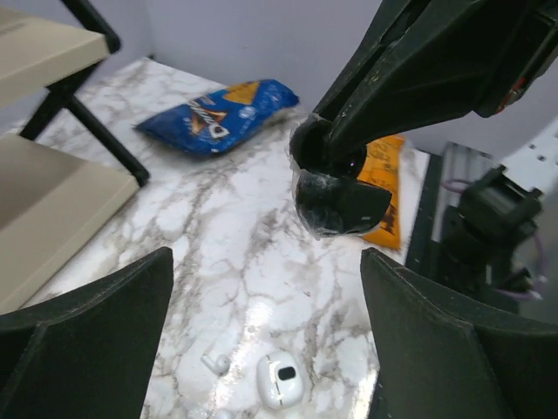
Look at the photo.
Measured from the fingertips, the white earbud at (220,367) is 26.5 cm away.
